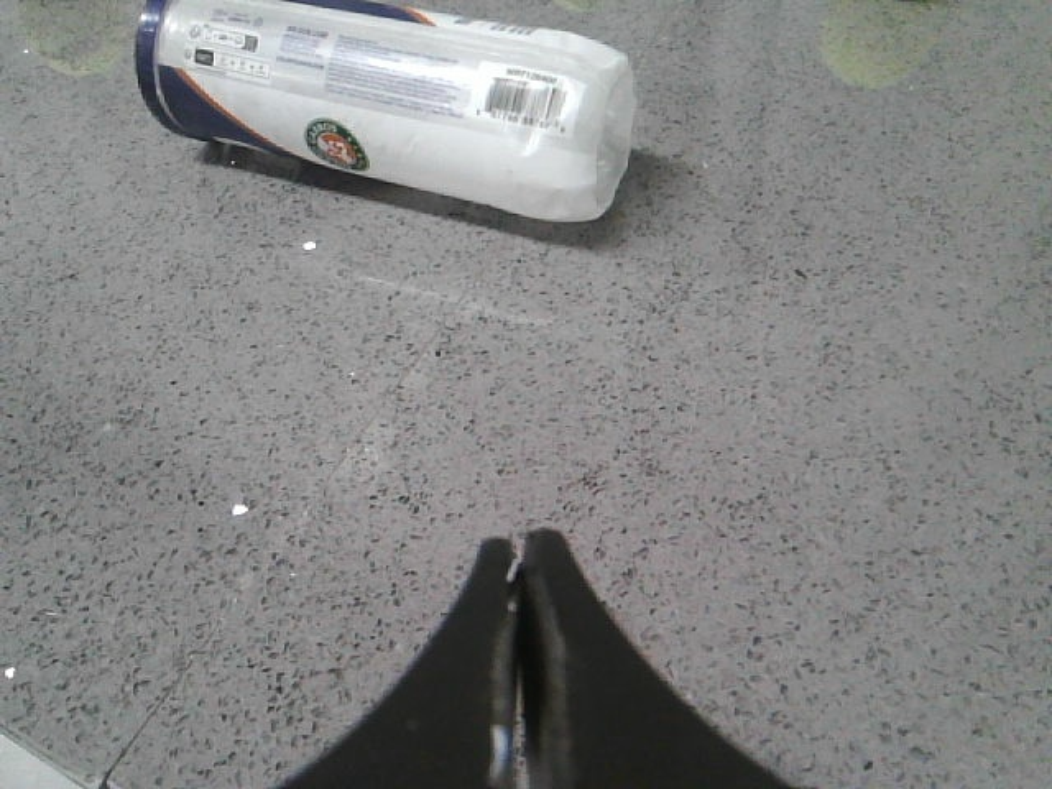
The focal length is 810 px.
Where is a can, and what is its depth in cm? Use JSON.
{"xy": [505, 115], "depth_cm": 31.5}
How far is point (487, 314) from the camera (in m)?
0.331
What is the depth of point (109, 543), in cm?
27.3
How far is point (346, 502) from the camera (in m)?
0.278
